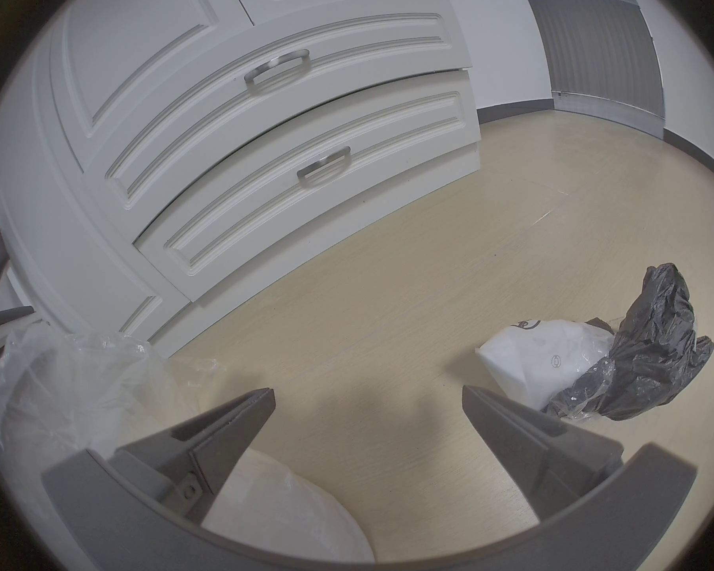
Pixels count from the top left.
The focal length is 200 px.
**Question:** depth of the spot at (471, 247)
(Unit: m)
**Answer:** It's roughly 0.289 m from the lens.

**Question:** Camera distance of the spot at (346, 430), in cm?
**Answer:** The depth is 18.7 cm.

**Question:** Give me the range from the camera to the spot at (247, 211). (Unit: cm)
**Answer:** 34.0 cm, roughly.

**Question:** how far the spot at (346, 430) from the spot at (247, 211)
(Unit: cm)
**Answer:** Approximately 37.9 cm.

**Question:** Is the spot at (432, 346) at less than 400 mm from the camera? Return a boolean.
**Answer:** True

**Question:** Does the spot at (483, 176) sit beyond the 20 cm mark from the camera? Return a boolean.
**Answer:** True

